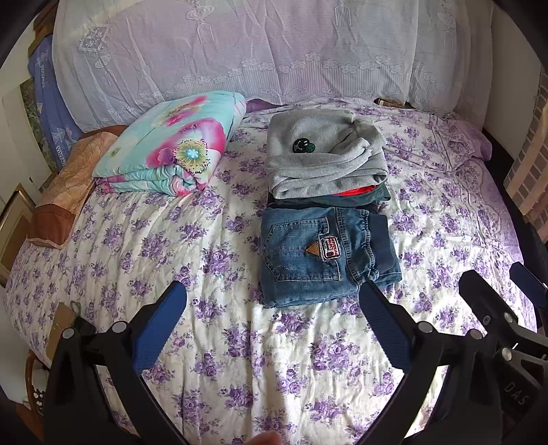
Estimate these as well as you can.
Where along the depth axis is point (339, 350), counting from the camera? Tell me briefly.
Roughly 11.1 in from the viewpoint.
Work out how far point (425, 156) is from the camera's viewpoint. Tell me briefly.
I'd estimate 21.3 in.
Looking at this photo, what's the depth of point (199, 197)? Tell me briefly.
18.9 in from the camera.
